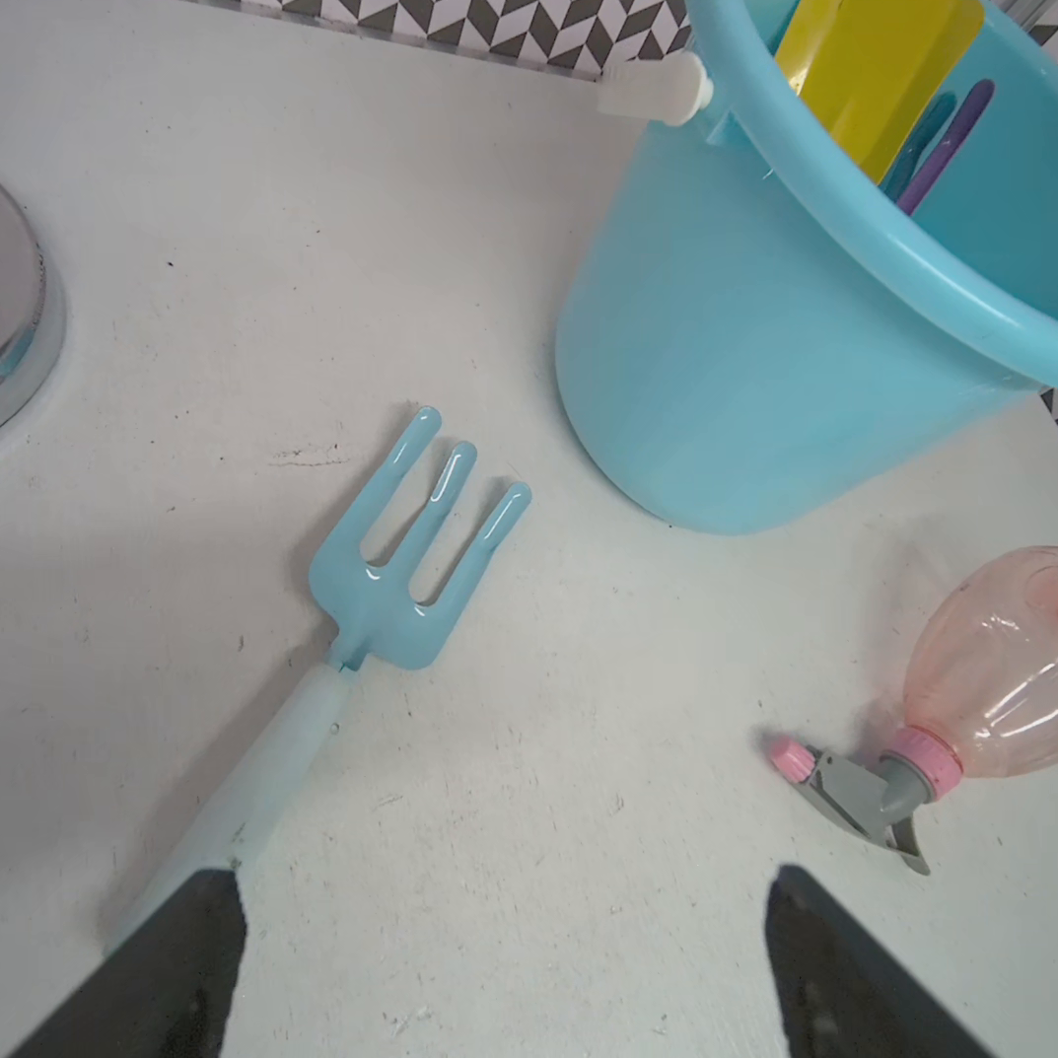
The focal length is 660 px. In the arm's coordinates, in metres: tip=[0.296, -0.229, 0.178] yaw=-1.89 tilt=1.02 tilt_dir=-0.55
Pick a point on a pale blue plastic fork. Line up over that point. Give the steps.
Pale blue plastic fork: at (393, 628)
Spot straight below the gripper: (294, 887)
Gap right in the image ≈ 0.029 m
Gap up in the image ≈ 0.085 m
Image right, in the arm's axes = (cos(yaw), sin(yaw)) = (cos(-1.89), sin(-1.89)) = (-0.314, -0.949)
Image up, in the arm's axes = (-sin(yaw), cos(yaw)) = (0.949, -0.314)
Move = gap right · image right + gap up · image up = 0.029 · (-0.314, -0.949) + 0.085 · (0.949, -0.314) = (0.072, -0.054) m
New position = tip + move = (0.296, -0.229) + (0.072, -0.054) = (0.368, -0.283) m
Length of the move = √(0.072² + (-0.054)²) = 0.090 m
Lined up to begin with (within 0.02 m)? 0.090 ≥ 0.02, so no
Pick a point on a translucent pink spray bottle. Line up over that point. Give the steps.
Translucent pink spray bottle: at (1037, 661)
Spot straight below the gripper: (294, 887)
Gap right in the image ≈ 0.327 m
Gap up in the image ≈ 0.089 m
Image right, in the arm's axes = (cos(yaw), sin(yaw)) = (cos(-1.89), sin(-1.89)) = (-0.314, -0.949)
Image up, in the arm's axes = (-sin(yaw), cos(yaw)) = (0.949, -0.314)
Move = gap right · image right + gap up · image up = 0.327 · (-0.314, -0.949) + 0.089 · (0.949, -0.314) = (-0.018, -0.338) m
New position = tip + move = (0.296, -0.229) + (-0.018, -0.338) = (0.278, -0.567) m
Length of the move = √((-0.018)² + (-0.338)²) = 0.338 m
Lined up to begin with (within 0.02 m)? 0.338 ≥ 0.02, so no
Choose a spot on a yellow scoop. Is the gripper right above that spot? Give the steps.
Yellow scoop: at (874, 44)
Spot straight below the gripper: (294, 887)
Gap right in the image ≈ 0.188 m
Gap up in the image ≈ 0.300 m
Image right, in the arm's axes = (cos(yaw), sin(yaw)) = (cos(-1.89), sin(-1.89)) = (-0.314, -0.949)
Image up, in the arm's axes = (-sin(yaw), cos(yaw)) = (0.949, -0.314)
Move = gap right · image right + gap up · image up = 0.188 · (-0.314, -0.949) + 0.300 · (0.949, -0.314) = (0.226, -0.273) m
New position = tip + move = (0.296, -0.229) + (0.226, -0.273) = (0.522, -0.502) m
Length of the move = √(0.226² + (-0.273)²) = 0.354 m
Lined up (within 0.02 m)? 0.354 ≥ 0.02, so no
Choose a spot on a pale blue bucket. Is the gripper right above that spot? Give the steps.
Pale blue bucket: at (788, 332)
Spot straight below the gripper: (294, 887)
Gap right in the image ≈ 0.129 m
Gap up in the image ≈ 0.155 m
Image right, in the arm's axes = (cos(yaw), sin(yaw)) = (cos(-1.89), sin(-1.89)) = (-0.314, -0.949)
Image up, in the arm's axes = (-sin(yaw), cos(yaw)) = (0.949, -0.314)
Move = gap right · image right + gap up · image up = 0.129 · (-0.314, -0.949) + 0.155 · (0.949, -0.314) = (0.107, -0.171) m
New position = tip + move = (0.296, -0.229) + (0.107, -0.171) = (0.403, -0.400) m
Length of the move = √(0.107² + (-0.171)²) = 0.202 m
Lined up (within 0.02 m)? 0.202 ≥ 0.02, so no
